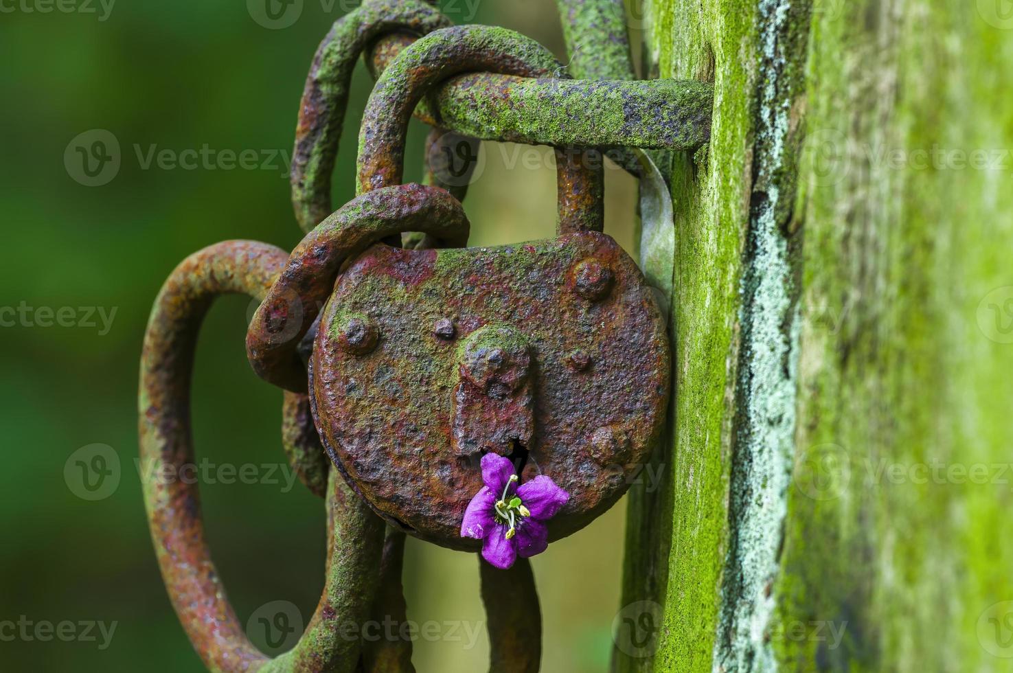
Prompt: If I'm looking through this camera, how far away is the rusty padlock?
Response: Its depth is about 12.9 inches.

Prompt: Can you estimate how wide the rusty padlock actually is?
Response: Best guess: 3.5 inches.

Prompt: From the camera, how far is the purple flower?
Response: 12.5 inches or so.

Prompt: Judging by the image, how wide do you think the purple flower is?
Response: roughly 0.9 inches

